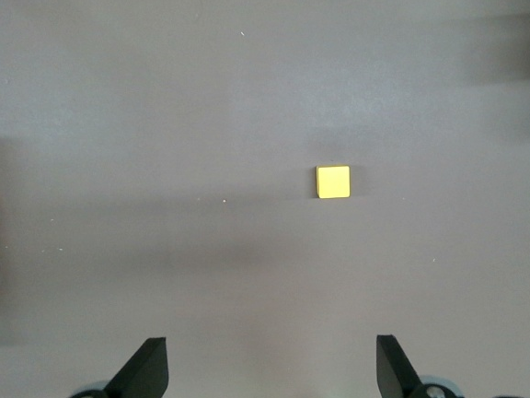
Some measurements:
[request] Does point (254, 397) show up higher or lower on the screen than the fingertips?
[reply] Lower.
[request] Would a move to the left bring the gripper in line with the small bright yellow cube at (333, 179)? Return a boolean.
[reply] False
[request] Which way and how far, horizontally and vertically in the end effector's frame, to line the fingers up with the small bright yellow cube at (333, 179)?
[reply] Right by 7.5 centimetres, then up by 6.7 centimetres.
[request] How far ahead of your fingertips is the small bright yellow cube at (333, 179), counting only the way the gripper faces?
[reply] Approximately 41.6 centimetres.
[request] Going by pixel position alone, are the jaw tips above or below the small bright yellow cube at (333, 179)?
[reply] Below.
